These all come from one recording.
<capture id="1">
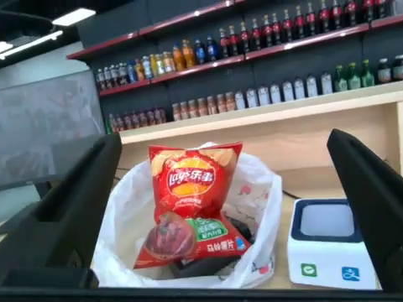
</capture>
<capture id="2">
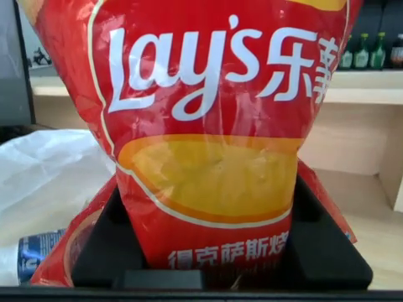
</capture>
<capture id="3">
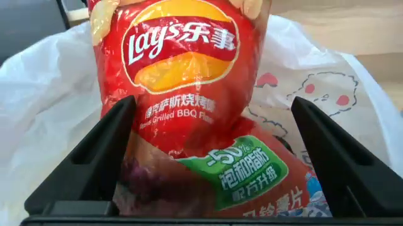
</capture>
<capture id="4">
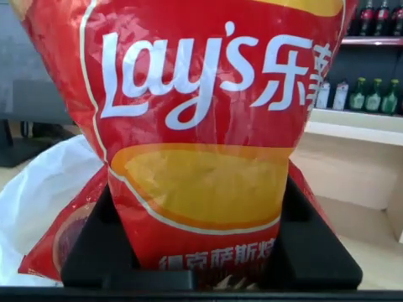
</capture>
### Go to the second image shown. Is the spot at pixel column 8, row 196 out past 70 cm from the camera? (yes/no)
no

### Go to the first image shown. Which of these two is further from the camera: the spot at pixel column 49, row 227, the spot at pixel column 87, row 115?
the spot at pixel column 87, row 115

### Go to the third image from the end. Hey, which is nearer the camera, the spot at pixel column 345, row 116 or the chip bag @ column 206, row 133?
the chip bag @ column 206, row 133

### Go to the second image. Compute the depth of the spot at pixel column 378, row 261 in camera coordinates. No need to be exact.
approx. 32 cm

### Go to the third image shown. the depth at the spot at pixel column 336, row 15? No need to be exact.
approx. 37 cm

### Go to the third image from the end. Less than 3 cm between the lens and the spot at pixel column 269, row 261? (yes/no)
no

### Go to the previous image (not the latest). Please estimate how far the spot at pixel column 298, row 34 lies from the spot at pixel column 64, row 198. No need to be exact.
approx. 21 cm

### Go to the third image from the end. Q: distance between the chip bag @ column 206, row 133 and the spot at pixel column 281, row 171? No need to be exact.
approx. 2 cm

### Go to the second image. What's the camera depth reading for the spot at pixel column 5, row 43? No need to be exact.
approx. 53 cm

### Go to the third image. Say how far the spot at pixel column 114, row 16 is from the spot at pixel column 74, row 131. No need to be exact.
approx. 13 cm

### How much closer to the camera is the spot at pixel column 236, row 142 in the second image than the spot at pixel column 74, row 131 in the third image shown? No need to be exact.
15 cm

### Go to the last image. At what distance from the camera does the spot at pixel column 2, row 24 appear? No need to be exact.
approx. 60 cm

